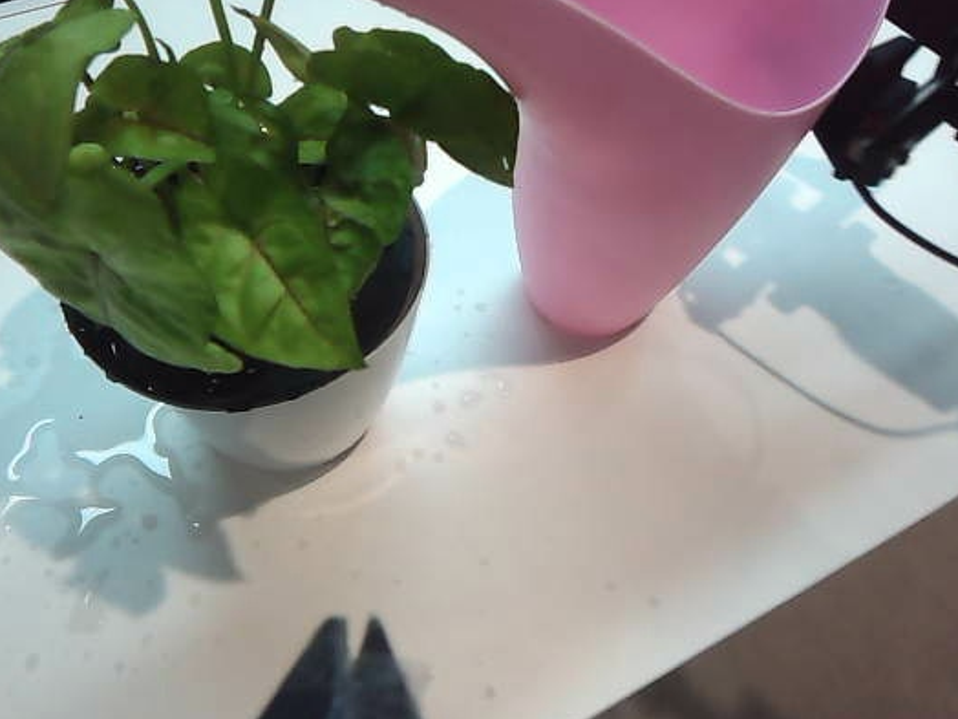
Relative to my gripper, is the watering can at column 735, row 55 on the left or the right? Right.
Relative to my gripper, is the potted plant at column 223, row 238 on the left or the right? Left.
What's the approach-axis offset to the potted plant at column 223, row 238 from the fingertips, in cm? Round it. About 14 cm.
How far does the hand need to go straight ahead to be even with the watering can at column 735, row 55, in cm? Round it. About 32 cm.
